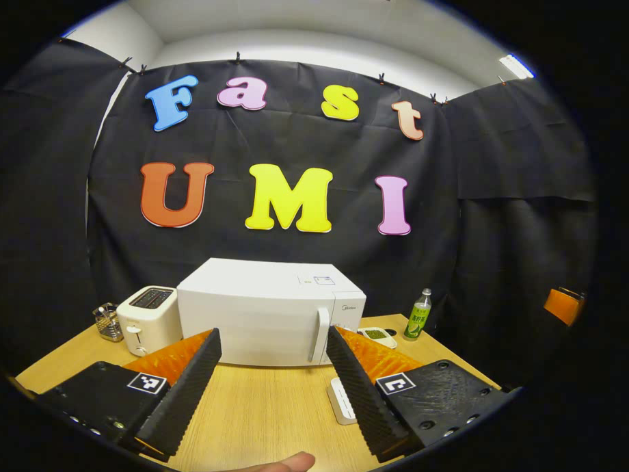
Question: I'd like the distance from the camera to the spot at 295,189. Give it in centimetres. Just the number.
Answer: 83.1

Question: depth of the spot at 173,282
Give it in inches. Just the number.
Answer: 27.8

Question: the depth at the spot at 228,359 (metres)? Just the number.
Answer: 0.408

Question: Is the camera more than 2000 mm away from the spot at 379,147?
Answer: no

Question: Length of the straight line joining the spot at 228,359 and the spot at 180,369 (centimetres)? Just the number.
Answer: 43.5

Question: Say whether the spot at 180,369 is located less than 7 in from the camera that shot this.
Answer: yes

